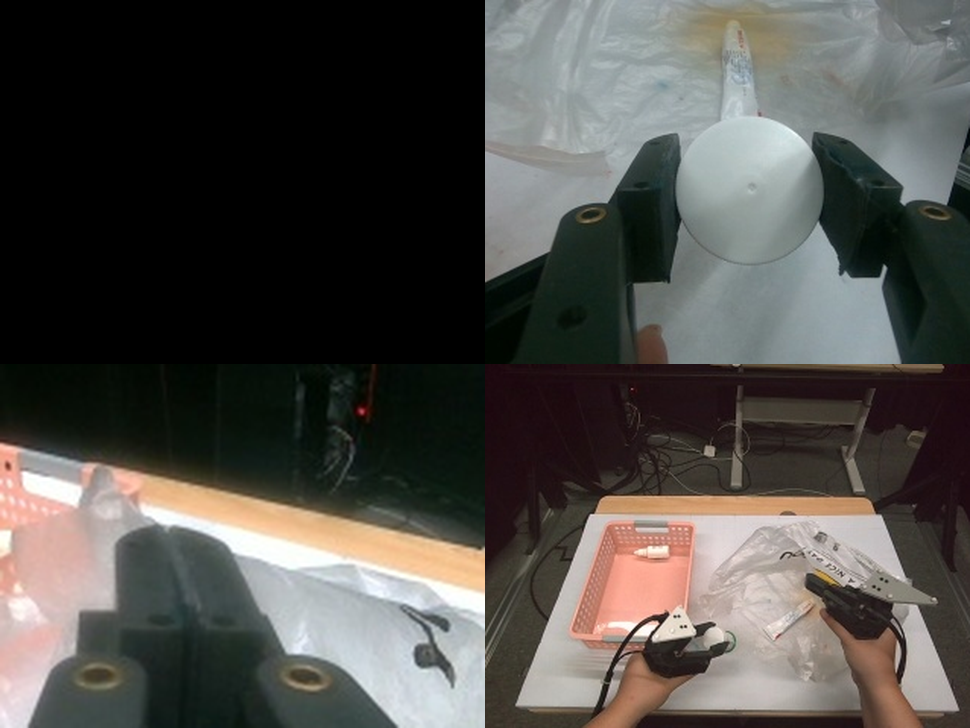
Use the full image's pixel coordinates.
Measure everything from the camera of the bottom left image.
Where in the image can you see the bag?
(100,506)

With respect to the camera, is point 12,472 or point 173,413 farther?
point 173,413

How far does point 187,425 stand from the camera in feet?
5.11

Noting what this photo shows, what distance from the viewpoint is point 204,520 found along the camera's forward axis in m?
0.57

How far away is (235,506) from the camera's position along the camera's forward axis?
1.973 ft

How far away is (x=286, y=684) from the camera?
2.97 inches

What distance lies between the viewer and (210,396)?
1498 millimetres

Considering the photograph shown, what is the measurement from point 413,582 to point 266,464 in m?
1.33

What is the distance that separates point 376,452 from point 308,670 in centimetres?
206.3

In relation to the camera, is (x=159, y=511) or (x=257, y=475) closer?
(x=159, y=511)

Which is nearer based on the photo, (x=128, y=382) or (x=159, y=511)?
(x=159, y=511)

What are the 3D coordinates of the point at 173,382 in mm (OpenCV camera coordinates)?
(-173, -404, 1519)

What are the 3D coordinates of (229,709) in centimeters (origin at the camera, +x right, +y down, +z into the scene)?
(-0.2, 2.2, 8.4)

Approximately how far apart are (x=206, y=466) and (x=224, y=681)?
1.52 m

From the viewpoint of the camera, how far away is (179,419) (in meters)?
1.56

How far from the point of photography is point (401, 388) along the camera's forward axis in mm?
1968

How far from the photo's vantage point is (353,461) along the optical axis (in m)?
2.06

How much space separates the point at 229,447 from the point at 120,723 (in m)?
1.55
